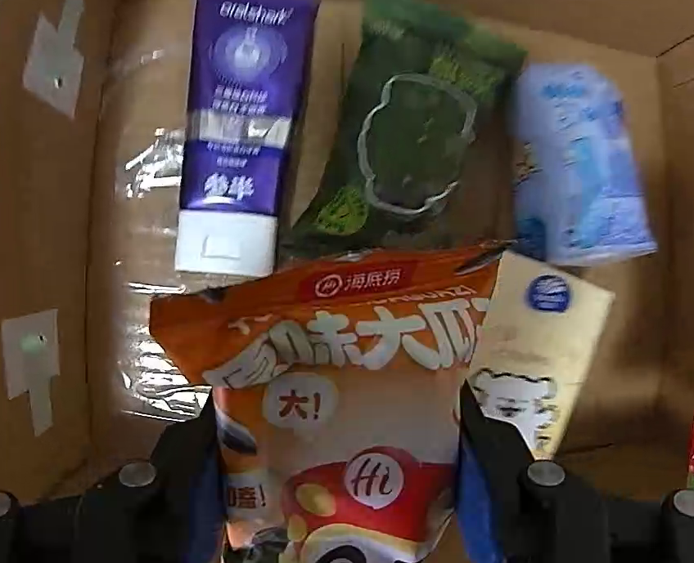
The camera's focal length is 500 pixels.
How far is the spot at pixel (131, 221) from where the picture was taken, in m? About 0.220 m from the camera.
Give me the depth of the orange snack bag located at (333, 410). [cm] Roughly 9.0 cm.
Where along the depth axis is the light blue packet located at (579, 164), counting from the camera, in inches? I'd estimate 7.9 in.
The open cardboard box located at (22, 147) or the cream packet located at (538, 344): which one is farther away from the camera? That's the cream packet.
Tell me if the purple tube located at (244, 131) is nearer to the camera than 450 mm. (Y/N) Y
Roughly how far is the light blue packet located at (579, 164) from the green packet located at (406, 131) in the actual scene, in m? The distance is about 0.079 m.
